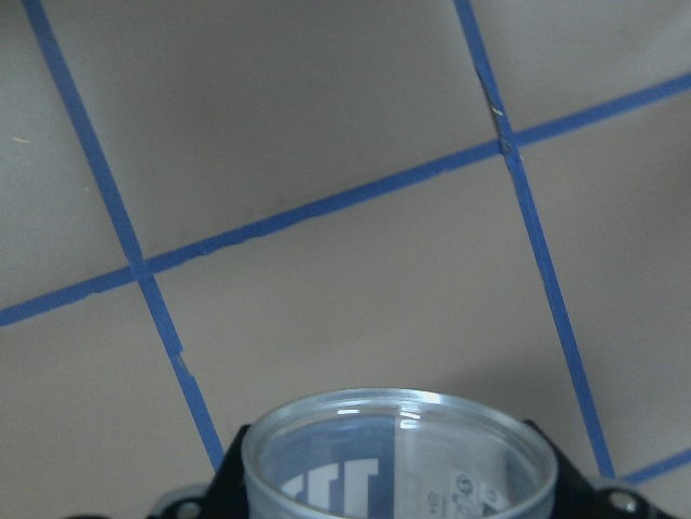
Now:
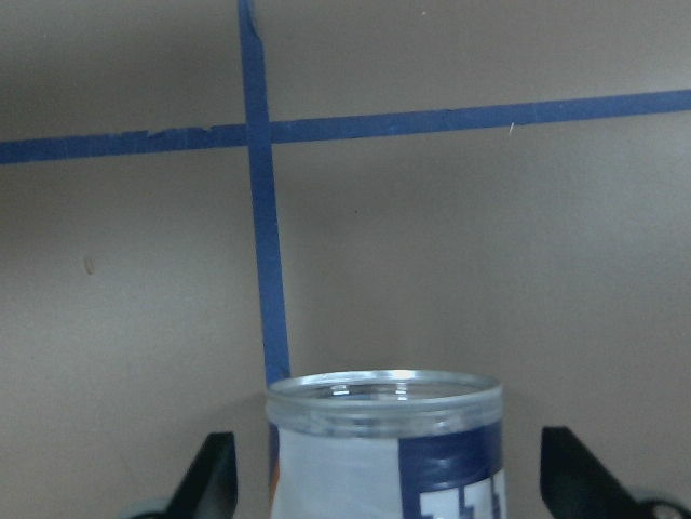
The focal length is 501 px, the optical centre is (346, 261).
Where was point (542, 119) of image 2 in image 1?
out of view
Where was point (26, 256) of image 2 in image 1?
out of view
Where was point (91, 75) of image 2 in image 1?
out of view
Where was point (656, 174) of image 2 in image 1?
out of view
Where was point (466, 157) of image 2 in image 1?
out of view
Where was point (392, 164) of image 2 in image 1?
out of view
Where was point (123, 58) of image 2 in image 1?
out of view
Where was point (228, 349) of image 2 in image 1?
[7, 31]
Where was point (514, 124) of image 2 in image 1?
out of view
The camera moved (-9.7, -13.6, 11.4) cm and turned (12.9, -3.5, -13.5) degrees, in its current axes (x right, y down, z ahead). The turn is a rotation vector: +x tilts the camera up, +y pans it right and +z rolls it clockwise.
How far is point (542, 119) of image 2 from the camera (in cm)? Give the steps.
Same point in image 1: out of view, so can't triangulate
Estimated depth ~ 22.0 cm
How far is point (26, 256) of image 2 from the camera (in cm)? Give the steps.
Same point in image 1: out of view, so can't triangulate
Estimated depth ~ 19.9 cm
